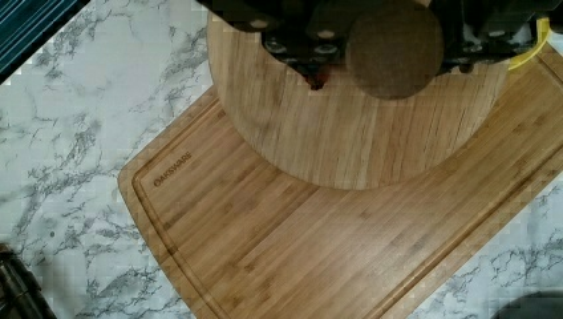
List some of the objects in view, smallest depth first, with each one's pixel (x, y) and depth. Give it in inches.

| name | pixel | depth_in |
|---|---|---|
| rectangular wooden cutting board | [237, 235] | 15.9 |
| black plastic object | [25, 25] | 21.0 |

